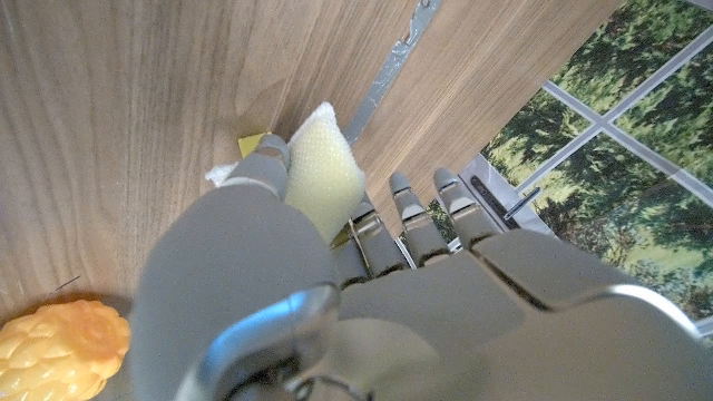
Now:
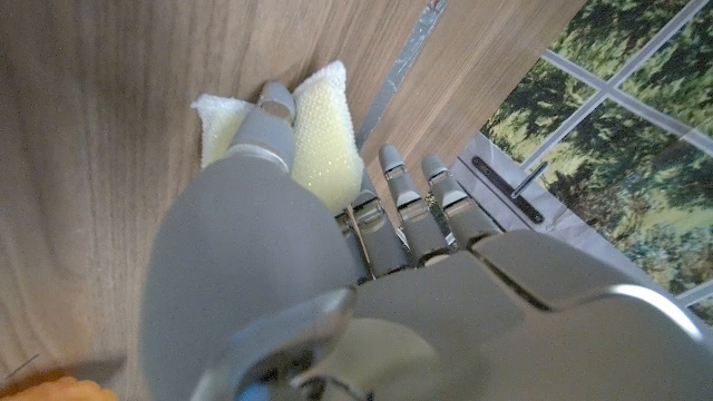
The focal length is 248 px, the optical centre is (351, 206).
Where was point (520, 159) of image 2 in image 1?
[515, 183]
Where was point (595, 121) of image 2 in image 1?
[588, 153]
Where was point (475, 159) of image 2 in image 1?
[473, 179]
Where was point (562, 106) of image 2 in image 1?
[558, 135]
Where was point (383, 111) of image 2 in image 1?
[366, 123]
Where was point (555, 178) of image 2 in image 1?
[546, 204]
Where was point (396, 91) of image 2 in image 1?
[377, 107]
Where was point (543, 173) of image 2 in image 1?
[535, 198]
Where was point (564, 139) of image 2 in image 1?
[557, 168]
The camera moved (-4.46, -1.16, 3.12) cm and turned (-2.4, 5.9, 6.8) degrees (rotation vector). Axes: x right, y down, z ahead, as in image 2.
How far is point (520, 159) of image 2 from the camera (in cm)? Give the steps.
Same point in image 1: (515, 183)
Lens distortion: small
Without the rotation = (515, 183) rotated by (2.4, -5.9, -6.8) degrees = (477, 157)
Disparity in x = 477 - 520 = -43 px
Pixels from centre = 477 - 351 = 126 px
Depth = (focal length * move right - pixels from centre * move ahead) / disparity = (248 * (-4.46) - 126 * 3.12) / (-43) = (-1106.08 - 393.12) / (-43) = -1499.2 / (-43) = 34.9 cm
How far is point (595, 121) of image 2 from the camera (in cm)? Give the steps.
Same point in image 1: (588, 153)
Lens distortion: small, but non-square pixels can throw off triangulation
Depth ≈ 29.7 cm
